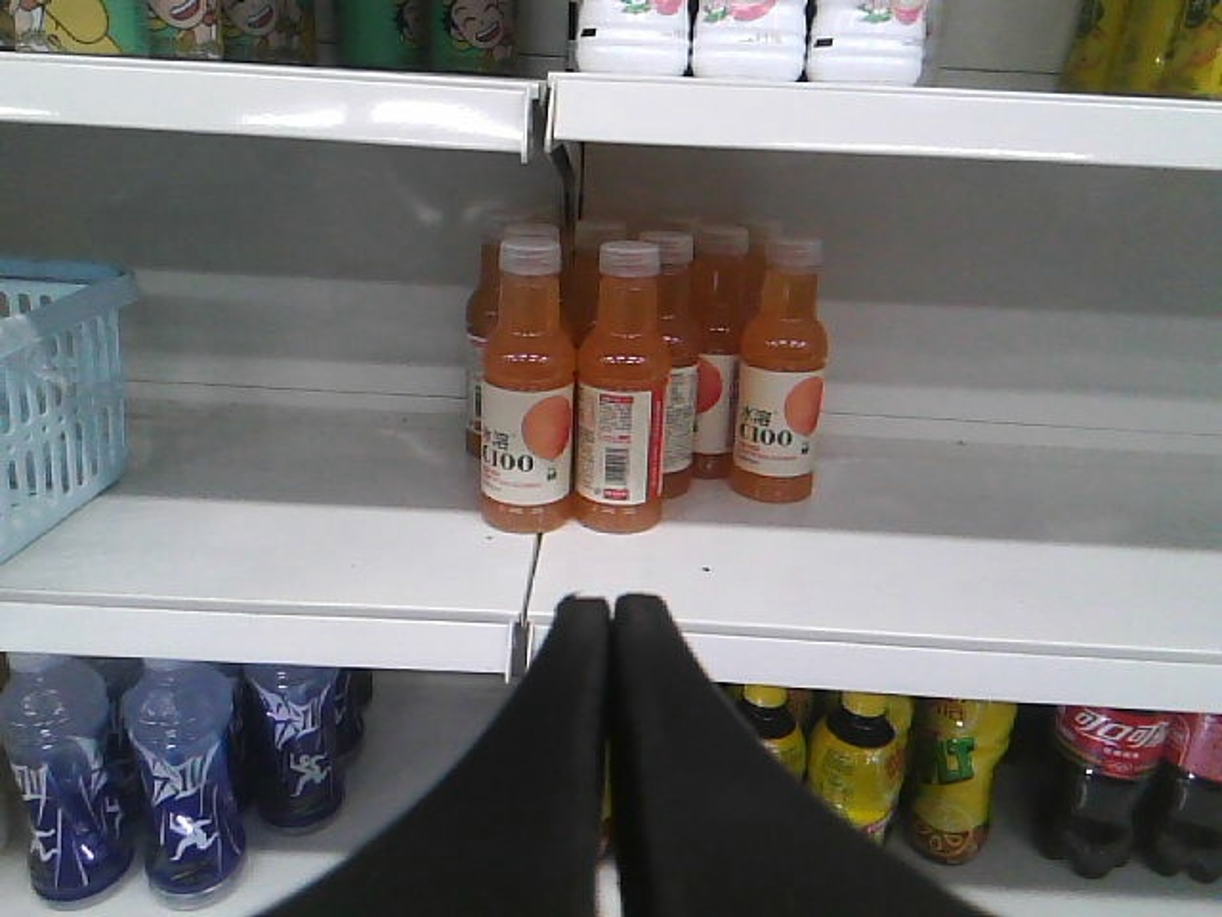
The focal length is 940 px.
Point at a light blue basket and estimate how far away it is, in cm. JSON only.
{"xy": [62, 402], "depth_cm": 61.1}
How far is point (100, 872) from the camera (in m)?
0.702
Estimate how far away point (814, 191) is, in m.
0.796
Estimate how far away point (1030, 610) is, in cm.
58.5
